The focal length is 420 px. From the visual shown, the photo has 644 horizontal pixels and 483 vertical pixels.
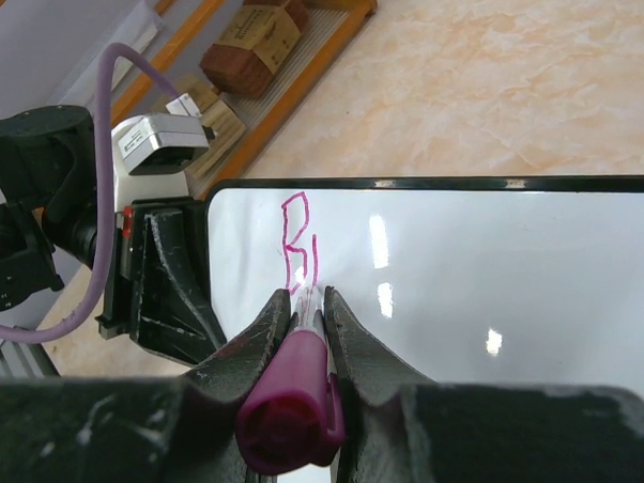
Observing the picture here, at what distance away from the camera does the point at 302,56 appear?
1.971ft

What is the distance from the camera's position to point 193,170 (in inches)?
22.19

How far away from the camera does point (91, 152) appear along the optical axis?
293 millimetres

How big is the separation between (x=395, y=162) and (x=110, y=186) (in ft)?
1.02

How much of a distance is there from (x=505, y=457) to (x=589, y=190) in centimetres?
13.8

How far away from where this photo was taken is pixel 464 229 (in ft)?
0.56

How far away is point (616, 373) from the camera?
0.465ft

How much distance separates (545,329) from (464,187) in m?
0.06

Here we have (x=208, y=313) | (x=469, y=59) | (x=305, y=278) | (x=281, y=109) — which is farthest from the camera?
(x=281, y=109)

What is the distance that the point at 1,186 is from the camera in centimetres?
27.9

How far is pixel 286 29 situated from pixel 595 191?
0.55 m

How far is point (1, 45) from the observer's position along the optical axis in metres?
0.55

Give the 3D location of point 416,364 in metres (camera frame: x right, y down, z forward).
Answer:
(0.043, 0.056, 0.189)

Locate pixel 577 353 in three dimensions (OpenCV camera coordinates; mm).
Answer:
(91, 40, 149)

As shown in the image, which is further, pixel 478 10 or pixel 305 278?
pixel 478 10

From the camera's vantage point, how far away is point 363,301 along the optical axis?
204mm

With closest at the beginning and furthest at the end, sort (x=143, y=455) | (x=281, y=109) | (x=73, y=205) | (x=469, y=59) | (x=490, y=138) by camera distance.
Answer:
(x=143, y=455), (x=73, y=205), (x=490, y=138), (x=469, y=59), (x=281, y=109)

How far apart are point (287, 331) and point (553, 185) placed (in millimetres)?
107

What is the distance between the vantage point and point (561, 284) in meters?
0.15

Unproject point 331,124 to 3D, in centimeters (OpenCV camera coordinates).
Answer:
(1.1, -14.7, 52.6)

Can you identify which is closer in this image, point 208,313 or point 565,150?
point 208,313

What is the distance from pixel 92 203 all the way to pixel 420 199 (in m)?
0.25

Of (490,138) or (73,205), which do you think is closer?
(73,205)
